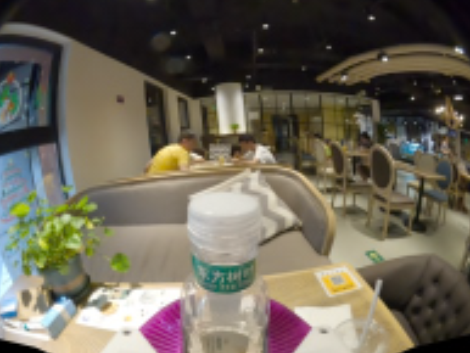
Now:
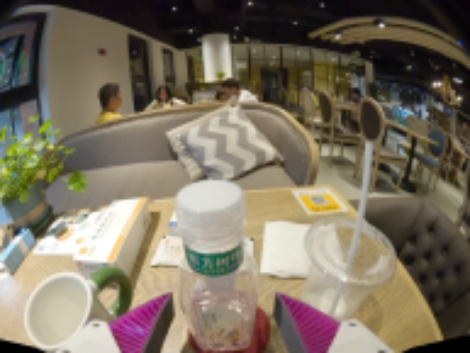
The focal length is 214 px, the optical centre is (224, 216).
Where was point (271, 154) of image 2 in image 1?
[290, 220]
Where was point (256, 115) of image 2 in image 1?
[275, 179]
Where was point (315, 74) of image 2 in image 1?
[324, 119]
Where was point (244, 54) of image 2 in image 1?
[256, 103]
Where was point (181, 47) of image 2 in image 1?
[195, 96]
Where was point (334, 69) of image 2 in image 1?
[342, 111]
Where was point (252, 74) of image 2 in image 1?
[263, 123]
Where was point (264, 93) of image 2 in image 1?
[276, 143]
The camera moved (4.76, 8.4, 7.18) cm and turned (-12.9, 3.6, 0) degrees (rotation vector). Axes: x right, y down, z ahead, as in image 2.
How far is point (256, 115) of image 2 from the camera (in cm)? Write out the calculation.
In image 1: (275, 179)
Lens distortion: too large to triangulate
Estimated depth: about 113.4 cm
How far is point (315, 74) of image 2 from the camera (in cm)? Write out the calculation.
In image 1: (324, 119)
Lens distortion: too large to triangulate
Estimated depth: about 455.1 cm
